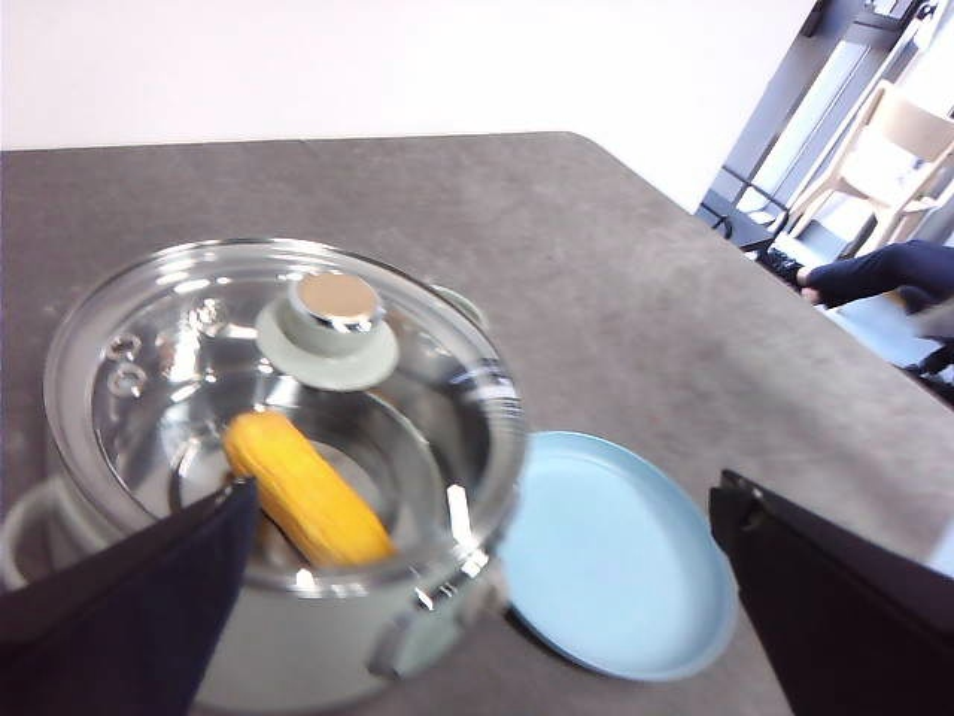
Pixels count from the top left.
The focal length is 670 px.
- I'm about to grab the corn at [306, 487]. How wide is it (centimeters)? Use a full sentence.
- The corn at [306, 487] measures 3.9 centimeters across.
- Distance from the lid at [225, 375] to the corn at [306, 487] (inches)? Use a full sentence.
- The distance from the corn at [306, 487] to the lid at [225, 375] is 5.0 inches.
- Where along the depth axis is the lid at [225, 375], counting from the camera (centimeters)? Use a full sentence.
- From where the picture was taken, the lid at [225, 375] is about 41.6 centimeters away.
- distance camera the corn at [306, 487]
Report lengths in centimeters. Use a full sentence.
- Relative to the camera, the corn at [306, 487] sits at a depth of 32.7 centimeters.
